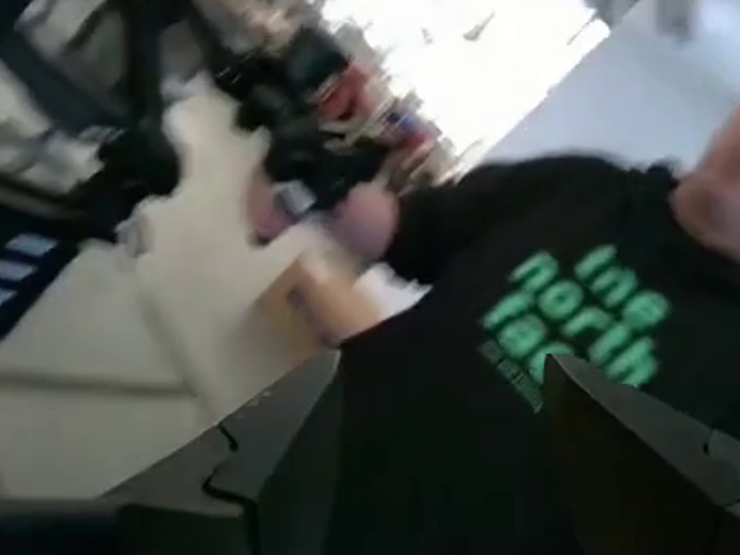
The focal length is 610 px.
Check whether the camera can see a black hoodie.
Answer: Yes.
